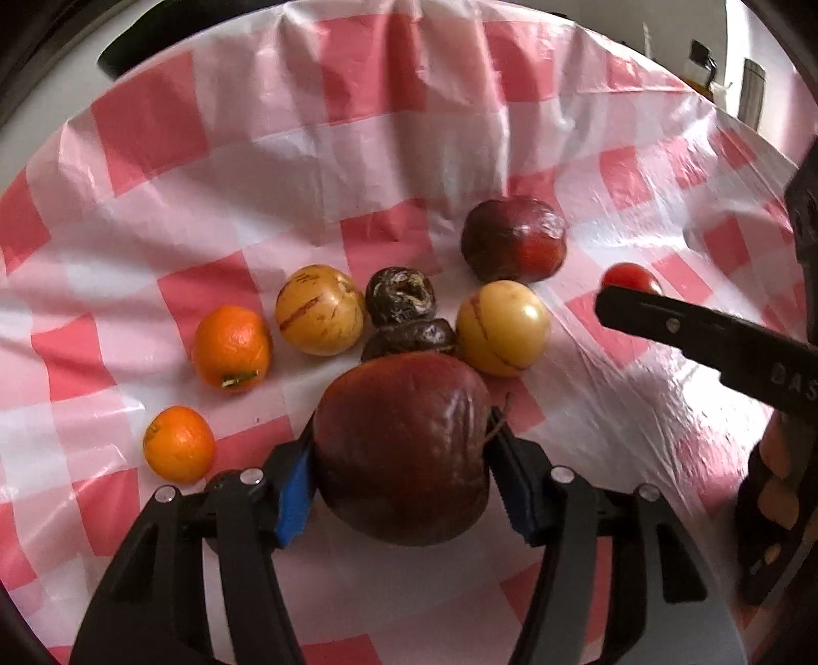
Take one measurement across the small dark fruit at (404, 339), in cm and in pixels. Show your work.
Real size ≈ 3.8 cm
Edge pixels: (366, 343), (454, 335)
Size in pixels = √((454 - 366)² + (343 - 335)²) = 88 px
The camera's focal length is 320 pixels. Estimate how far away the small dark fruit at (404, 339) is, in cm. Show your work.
Distance from the camera = focal length · real size / size in pixels = 320 · 3.8 / 88 = 13.8 cm
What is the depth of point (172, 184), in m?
0.10
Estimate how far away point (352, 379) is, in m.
0.09
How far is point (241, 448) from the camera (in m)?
0.14
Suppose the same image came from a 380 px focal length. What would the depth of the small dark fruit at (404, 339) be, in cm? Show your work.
Distance from the camera = focal length · real size / size in pixels = 380 · 3.8 / 88 = 16.4 cm
